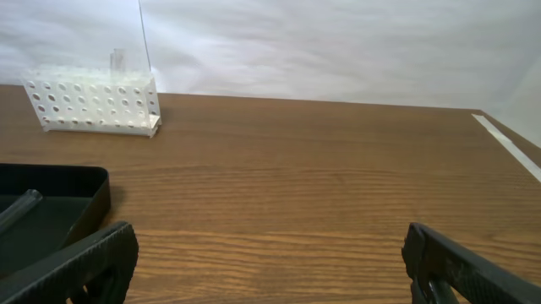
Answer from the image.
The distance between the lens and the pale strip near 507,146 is 21 inches.
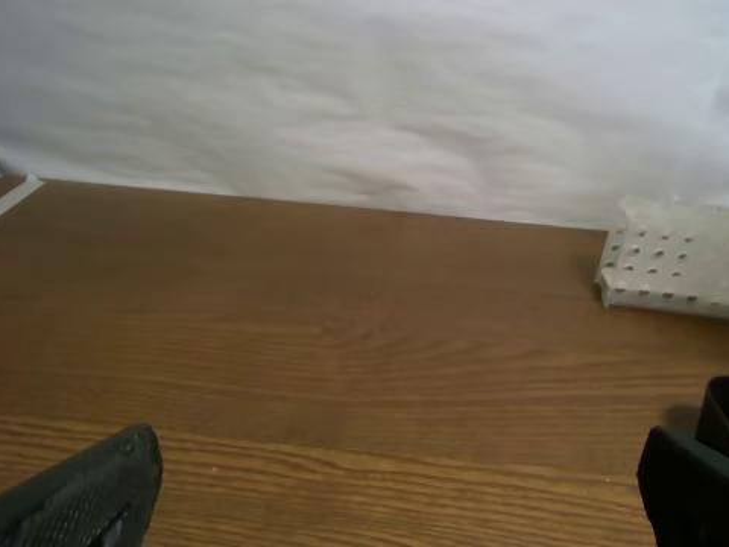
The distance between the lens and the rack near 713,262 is 17 inches.
